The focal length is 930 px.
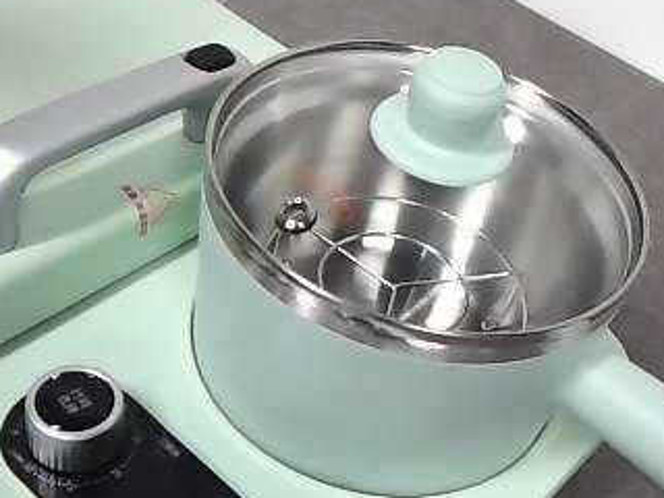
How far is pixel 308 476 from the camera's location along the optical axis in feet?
1.105

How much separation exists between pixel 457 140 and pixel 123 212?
144 mm

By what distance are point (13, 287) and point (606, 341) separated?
0.704 feet

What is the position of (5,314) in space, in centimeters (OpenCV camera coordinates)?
(-12.1, 2.4, 34.6)

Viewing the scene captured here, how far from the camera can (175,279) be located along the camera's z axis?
397 millimetres

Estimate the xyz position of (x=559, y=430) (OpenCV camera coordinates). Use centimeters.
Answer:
(9.2, 7.3, 37.2)

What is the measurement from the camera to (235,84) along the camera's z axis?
0.339m

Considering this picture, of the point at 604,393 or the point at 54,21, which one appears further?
the point at 54,21

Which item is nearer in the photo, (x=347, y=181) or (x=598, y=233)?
(x=598, y=233)

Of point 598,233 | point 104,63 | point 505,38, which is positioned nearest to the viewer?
point 598,233

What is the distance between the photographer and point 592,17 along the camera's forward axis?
28.30 inches

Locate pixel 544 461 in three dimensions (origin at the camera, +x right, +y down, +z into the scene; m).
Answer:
(0.084, 0.083, 0.361)

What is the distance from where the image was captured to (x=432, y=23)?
0.705 meters

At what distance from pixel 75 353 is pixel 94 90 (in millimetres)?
100

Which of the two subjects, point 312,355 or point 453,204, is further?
point 453,204

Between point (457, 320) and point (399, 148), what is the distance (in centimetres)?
8.7

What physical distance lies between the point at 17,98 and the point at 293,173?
0.133 metres

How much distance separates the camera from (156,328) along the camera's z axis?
0.376 metres

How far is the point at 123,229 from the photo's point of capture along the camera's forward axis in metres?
0.376

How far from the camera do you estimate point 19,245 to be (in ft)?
1.145

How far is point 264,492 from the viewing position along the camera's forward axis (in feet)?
1.077

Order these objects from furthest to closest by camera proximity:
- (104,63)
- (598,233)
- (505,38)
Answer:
(505,38) → (104,63) → (598,233)

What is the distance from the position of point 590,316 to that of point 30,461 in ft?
0.640
